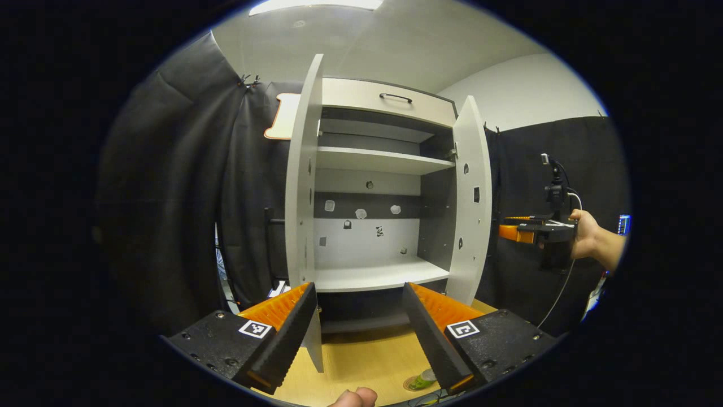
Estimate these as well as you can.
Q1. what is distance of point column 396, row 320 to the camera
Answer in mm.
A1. 533

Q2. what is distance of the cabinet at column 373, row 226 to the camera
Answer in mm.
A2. 755

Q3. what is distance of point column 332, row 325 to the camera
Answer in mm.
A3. 498

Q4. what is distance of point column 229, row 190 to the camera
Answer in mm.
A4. 635

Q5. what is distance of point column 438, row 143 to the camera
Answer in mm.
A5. 644

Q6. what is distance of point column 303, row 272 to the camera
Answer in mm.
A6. 233

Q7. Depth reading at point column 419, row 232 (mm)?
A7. 797

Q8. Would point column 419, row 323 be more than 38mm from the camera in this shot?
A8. Yes.

